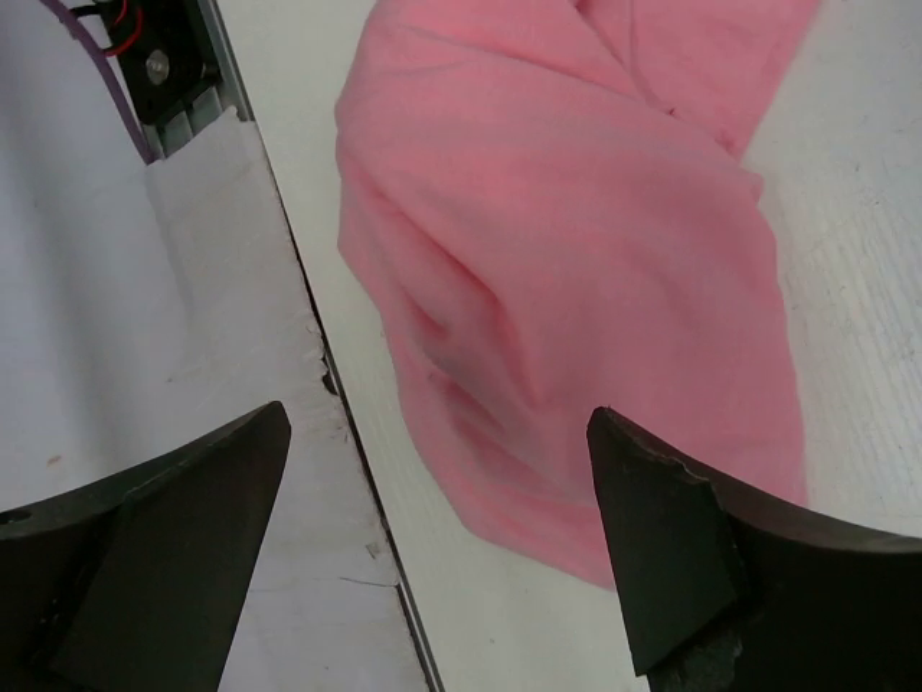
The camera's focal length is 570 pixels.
**Question:** Which way should I jog the tool to line it up with the pink cloth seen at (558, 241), left or right? Answer in a sentence.
**Answer:** With the gripper as reference, the pink cloth sits to the right.

**Question:** How far forward must the end effector still travel before its fingertips draw even with the pink cloth? Answer in a sentence.
**Answer:** Along the tool axis, the pink cloth sits beyond the tool tip by 6.3 centimeters.

